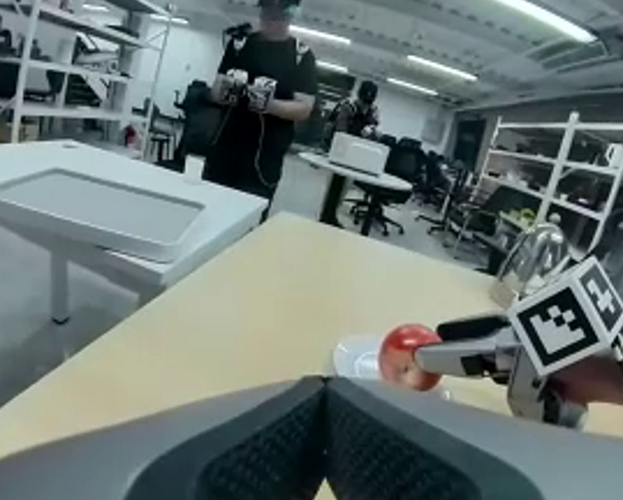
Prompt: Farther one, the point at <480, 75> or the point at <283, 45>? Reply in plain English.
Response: The farther one is the point at <480, 75>.

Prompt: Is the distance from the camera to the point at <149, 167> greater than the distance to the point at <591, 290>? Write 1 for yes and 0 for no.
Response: 1

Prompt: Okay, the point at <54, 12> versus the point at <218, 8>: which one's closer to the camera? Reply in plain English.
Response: The closer one is the point at <54, 12>.

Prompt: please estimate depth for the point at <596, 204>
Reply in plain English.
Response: 2.99 m from the camera.

